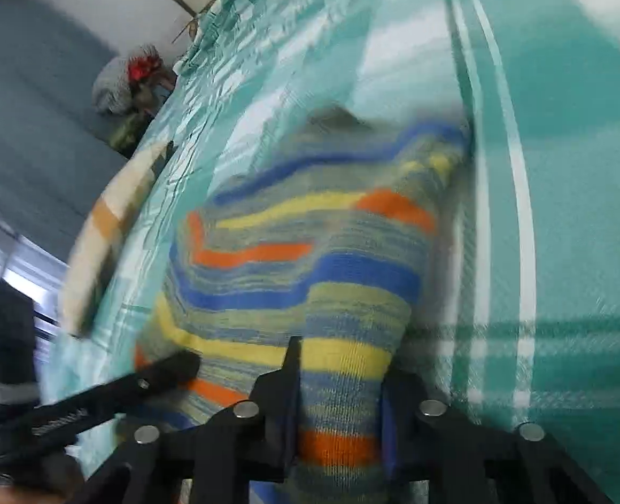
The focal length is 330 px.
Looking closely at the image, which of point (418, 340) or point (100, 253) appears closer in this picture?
point (418, 340)

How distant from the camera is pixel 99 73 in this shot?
1616 mm

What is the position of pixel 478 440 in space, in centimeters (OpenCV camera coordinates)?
(3.8, 4.3, 5.9)

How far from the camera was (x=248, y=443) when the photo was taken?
0.228ft

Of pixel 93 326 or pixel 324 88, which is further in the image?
pixel 93 326

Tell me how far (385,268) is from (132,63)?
215.9cm

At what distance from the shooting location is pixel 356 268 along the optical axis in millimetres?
98

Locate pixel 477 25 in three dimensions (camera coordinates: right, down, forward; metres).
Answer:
(0.098, -0.140, 0.146)

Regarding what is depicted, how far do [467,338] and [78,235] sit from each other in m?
2.004

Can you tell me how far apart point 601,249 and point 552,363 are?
35 millimetres

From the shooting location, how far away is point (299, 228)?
0.153 meters

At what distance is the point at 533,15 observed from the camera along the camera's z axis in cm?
12.0

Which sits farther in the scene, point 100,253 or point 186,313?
point 100,253

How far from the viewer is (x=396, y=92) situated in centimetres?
16.3

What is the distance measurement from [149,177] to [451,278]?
545 millimetres

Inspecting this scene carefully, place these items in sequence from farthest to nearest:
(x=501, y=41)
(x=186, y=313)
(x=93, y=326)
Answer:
(x=93, y=326)
(x=186, y=313)
(x=501, y=41)

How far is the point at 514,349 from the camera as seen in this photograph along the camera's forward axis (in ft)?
0.242

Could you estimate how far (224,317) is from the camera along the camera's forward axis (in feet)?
0.539

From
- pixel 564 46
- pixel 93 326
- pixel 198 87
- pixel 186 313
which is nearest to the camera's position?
pixel 564 46

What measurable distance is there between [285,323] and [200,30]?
4.711ft

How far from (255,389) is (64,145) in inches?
79.60

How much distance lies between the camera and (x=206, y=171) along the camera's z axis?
321 millimetres

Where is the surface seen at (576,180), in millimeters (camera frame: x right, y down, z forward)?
(82, -23, 76)
